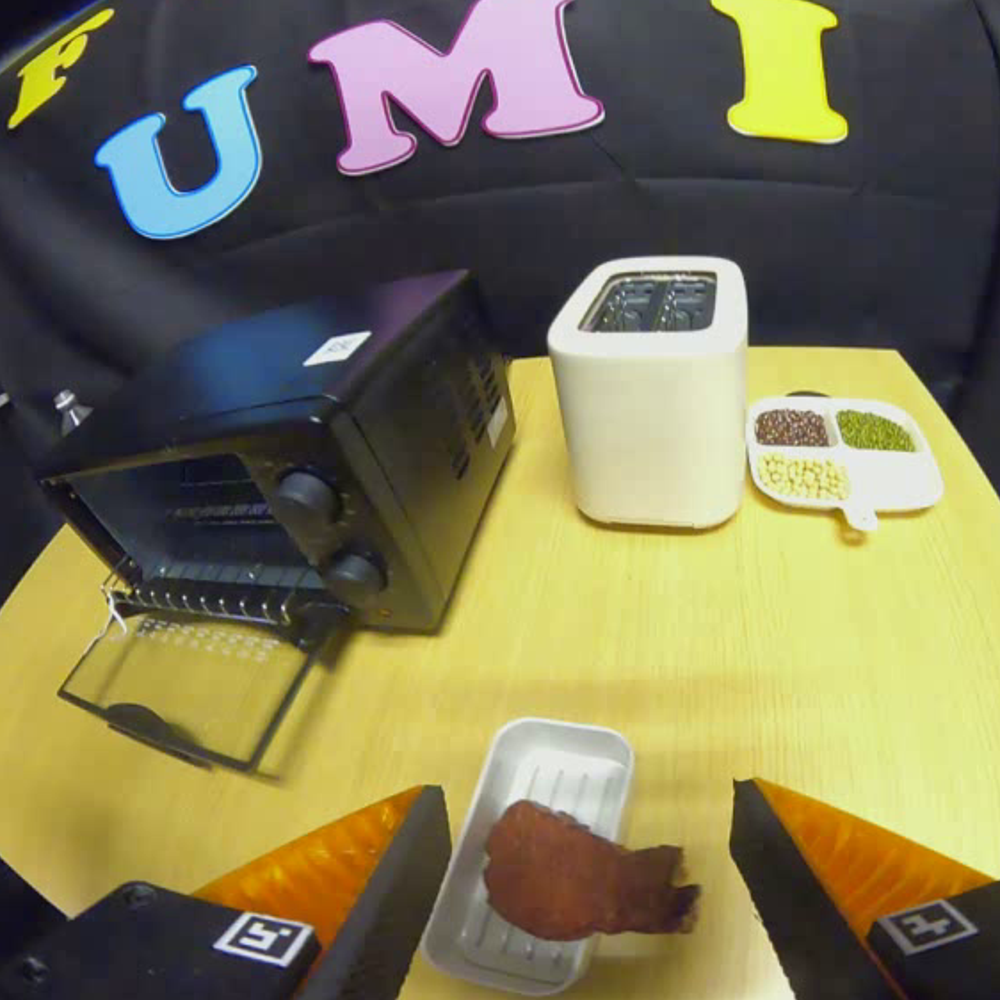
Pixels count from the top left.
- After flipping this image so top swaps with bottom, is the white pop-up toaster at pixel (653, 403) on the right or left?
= right
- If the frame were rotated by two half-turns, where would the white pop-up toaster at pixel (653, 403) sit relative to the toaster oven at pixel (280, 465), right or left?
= right
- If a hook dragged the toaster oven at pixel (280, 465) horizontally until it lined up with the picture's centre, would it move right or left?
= right
